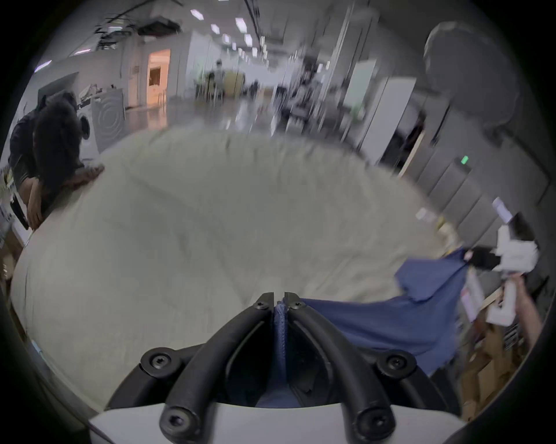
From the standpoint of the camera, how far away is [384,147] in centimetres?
226.1

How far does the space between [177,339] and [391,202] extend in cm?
82.8

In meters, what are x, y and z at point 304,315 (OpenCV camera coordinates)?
(0.014, 0.050, 0.079)

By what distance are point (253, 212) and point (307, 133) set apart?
11.319ft

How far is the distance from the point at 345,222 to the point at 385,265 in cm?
15.9

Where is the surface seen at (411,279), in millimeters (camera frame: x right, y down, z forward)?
(323, 139, 300)

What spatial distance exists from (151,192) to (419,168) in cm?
152.5

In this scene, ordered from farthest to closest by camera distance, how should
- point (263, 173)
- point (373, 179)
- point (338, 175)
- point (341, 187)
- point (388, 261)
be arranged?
point (373, 179) > point (338, 175) > point (341, 187) > point (263, 173) > point (388, 261)

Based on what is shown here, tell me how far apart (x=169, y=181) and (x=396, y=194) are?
3.133 ft

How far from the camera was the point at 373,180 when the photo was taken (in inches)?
28.73

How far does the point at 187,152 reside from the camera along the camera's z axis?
0.509m

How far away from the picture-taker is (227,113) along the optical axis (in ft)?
11.092

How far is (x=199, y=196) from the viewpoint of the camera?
0.365 m

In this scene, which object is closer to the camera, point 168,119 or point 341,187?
point 341,187

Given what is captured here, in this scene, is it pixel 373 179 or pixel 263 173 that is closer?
pixel 263 173

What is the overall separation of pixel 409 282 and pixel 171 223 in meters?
0.550

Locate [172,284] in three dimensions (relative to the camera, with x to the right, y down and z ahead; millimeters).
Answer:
(-168, 98, 216)

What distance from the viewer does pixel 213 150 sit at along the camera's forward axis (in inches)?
21.79

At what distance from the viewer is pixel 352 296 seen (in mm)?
278

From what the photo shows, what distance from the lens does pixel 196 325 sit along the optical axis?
18.6 cm

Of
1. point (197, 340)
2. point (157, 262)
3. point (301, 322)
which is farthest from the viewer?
point (157, 262)

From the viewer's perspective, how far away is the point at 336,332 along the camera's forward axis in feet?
0.204

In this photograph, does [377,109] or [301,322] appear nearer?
[301,322]
